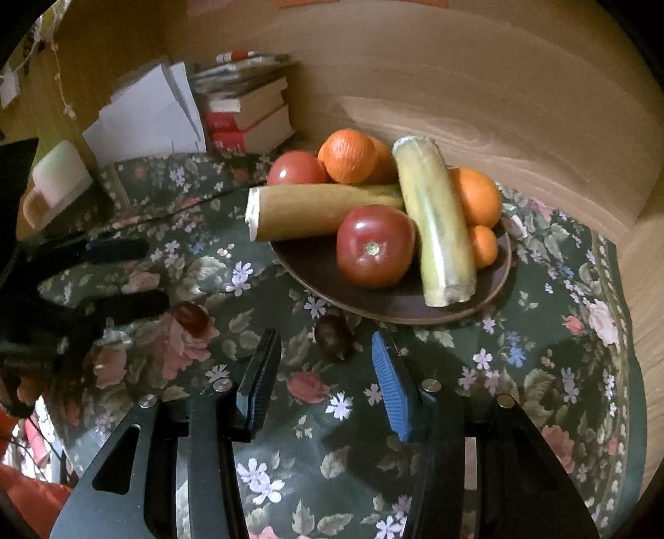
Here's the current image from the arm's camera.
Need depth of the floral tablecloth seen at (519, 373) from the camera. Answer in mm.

around 122 millimeters

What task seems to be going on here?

The gripper seems to be picking up a small dark round item from the table, perhaps to put it with the produce.

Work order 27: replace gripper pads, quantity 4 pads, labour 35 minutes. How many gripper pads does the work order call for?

The work order calls for 4 pads.

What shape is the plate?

Round

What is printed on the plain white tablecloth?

The tablecloth isn't plain white; it is dark green with a floral print.

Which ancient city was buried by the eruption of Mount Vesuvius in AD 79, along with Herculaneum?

Pompeii was buried by that eruption.

